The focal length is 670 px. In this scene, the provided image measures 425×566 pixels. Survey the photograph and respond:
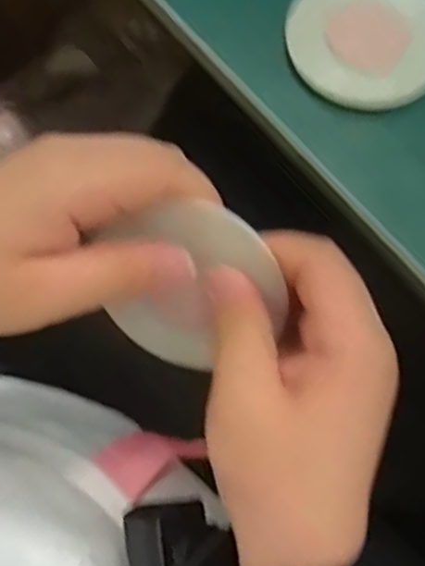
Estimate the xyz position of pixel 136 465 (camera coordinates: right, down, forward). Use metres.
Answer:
(-0.041, 0.098, 0.372)

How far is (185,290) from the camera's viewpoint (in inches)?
10.90

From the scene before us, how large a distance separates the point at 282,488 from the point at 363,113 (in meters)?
0.207

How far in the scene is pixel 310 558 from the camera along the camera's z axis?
24.4cm

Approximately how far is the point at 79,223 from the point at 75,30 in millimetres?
636

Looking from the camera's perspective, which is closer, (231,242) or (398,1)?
(231,242)

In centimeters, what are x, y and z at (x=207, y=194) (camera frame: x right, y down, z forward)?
(-0.2, -3.6, 26.8)

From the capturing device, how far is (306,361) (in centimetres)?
26.0

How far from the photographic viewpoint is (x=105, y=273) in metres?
0.261

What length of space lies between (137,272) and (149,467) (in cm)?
15.0

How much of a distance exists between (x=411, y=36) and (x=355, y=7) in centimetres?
3.5

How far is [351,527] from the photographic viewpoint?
0.249 m

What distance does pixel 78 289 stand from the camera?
0.855 ft

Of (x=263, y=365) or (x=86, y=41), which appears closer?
(x=263, y=365)

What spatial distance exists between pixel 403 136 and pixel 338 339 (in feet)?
0.497

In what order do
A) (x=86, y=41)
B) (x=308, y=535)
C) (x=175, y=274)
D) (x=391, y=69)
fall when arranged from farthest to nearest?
(x=86, y=41), (x=391, y=69), (x=175, y=274), (x=308, y=535)

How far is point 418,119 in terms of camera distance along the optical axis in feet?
1.165

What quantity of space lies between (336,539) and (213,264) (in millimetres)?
111

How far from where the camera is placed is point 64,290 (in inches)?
10.21

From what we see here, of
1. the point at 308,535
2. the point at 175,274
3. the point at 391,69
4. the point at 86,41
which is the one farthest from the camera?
the point at 86,41

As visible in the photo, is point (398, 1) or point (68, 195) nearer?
point (68, 195)

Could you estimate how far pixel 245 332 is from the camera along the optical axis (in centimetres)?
26.3

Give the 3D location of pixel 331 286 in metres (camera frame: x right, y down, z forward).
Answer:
(0.046, 0.001, 0.259)
